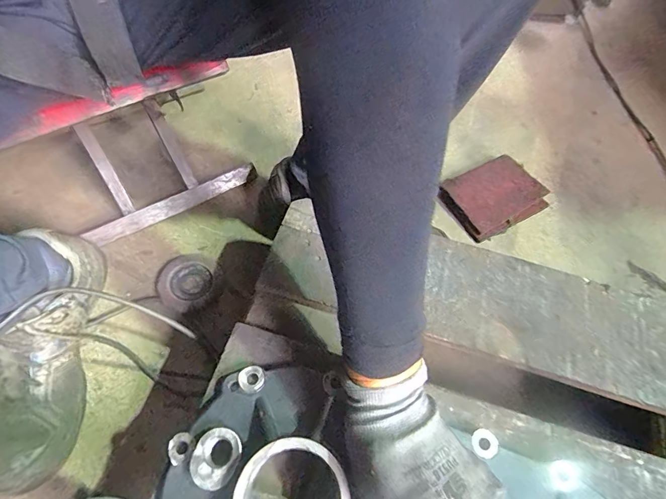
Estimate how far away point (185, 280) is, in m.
0.558
